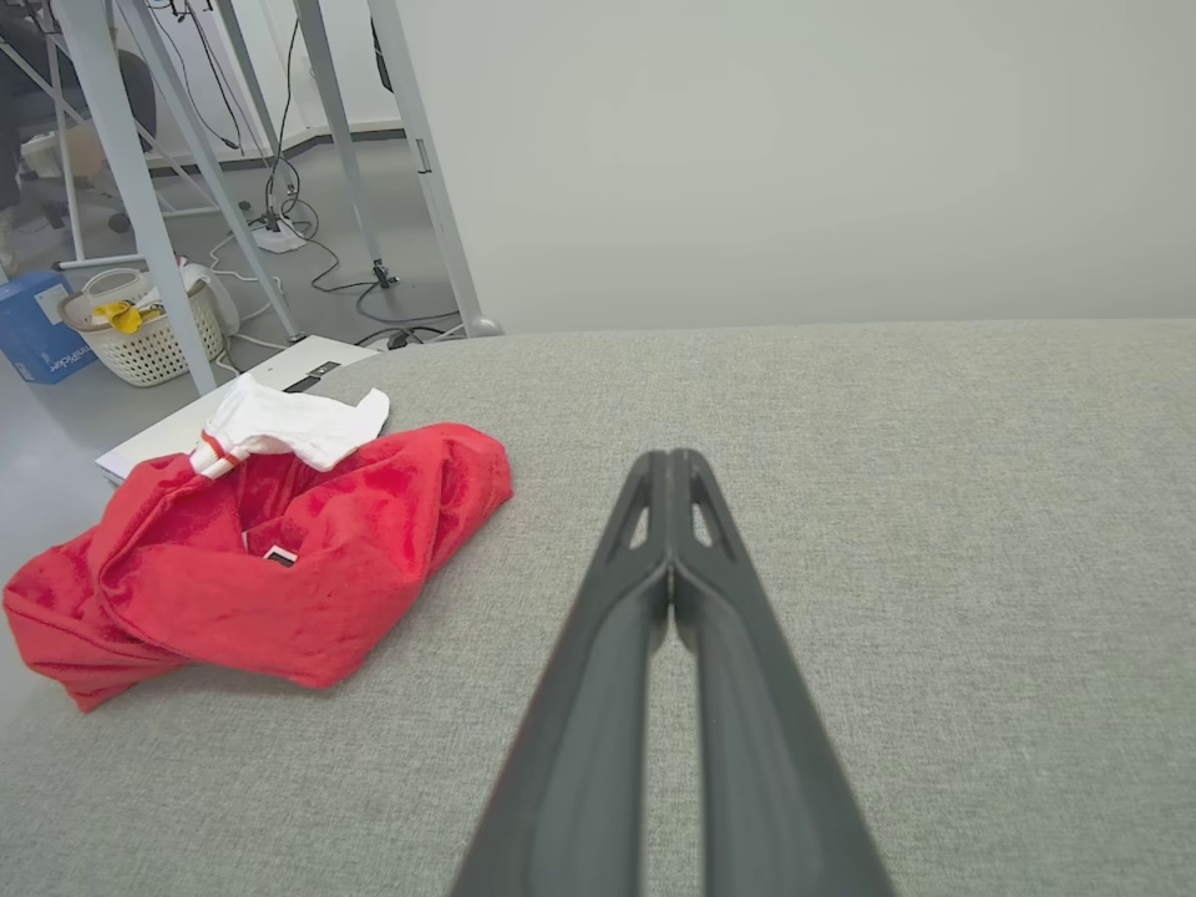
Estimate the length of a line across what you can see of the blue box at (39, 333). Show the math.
Actual size ≈ 19.7 cm
Endpoints: (13, 280), (62, 378)
Size in pixels = sqrt((62 - 13)^2 + (378 - 280)^2) = 110 px
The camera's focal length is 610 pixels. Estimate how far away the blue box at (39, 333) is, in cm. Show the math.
Distance from the camera = focal length * actual size / size in pixels = 610 * 19.7 / 110 = 109.2 cm
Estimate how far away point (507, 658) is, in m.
0.235
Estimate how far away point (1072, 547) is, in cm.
24.8
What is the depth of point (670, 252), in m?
0.627
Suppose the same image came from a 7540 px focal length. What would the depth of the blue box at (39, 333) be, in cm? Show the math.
Distance from the camera = focal length * actual size / size in pixels = 7540 * 19.7 / 110 = 1350.3 cm
